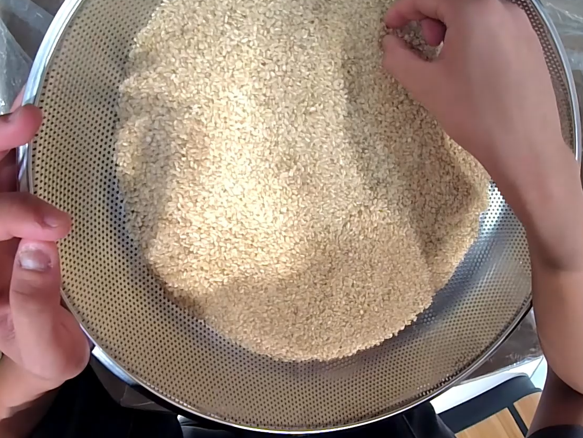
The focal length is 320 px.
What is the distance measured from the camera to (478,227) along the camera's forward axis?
0.275 meters

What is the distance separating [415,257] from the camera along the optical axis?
27.0cm

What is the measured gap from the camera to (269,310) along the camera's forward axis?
0.257 metres

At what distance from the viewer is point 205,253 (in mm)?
233

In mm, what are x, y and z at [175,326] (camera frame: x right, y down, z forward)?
(-89, 82, 227)

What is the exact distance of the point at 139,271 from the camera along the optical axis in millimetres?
216

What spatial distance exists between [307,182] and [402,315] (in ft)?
0.503

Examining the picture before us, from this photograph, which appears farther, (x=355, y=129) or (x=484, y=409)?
(x=484, y=409)

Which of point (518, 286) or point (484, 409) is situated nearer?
point (518, 286)

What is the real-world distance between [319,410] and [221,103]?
244 mm

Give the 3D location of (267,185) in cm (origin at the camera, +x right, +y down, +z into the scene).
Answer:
(-1.7, -2.4, 23.7)

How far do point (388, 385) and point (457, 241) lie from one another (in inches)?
5.71

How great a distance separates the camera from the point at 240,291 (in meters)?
0.249

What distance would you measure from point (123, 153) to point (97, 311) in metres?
0.104

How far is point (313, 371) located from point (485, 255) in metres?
0.195

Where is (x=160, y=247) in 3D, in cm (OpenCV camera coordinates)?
(-9.4, 2.0, 21.7)

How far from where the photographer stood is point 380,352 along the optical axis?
0.899ft

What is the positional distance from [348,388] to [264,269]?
0.418 feet

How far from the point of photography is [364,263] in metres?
0.264

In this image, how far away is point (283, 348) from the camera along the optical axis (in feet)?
0.858
